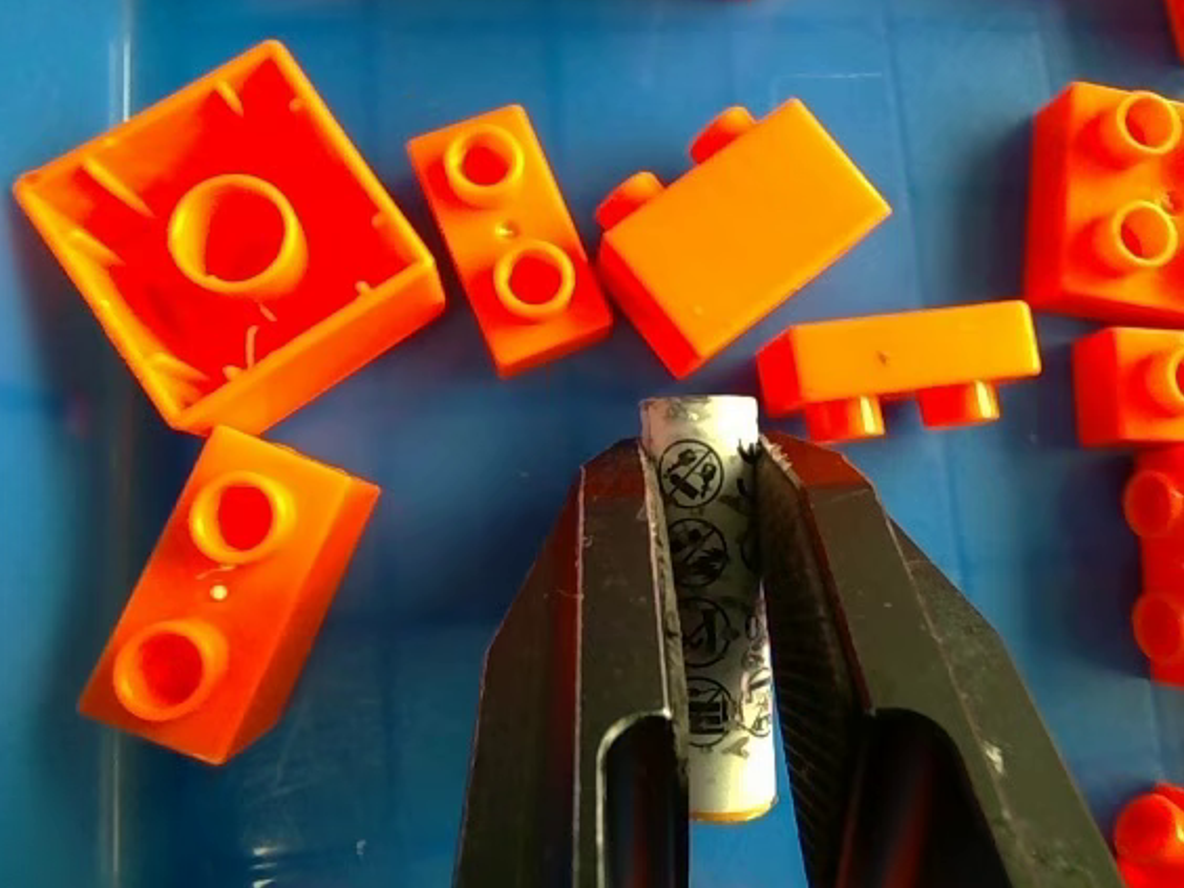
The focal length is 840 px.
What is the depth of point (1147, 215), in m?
0.109
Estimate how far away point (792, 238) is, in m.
0.100
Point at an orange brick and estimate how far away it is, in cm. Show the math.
Pixel: (196, 674)
Endpoints: (163, 745), (294, 451)
Span in the image = √((294 − 163)² + (745 − 451)²) = 322 px
Actual span ≈ 3.1 cm
Distance = focal length × actual span ÷ span in the image = 840 × 3.1 ÷ 322 = 8.1 cm
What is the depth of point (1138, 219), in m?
0.110
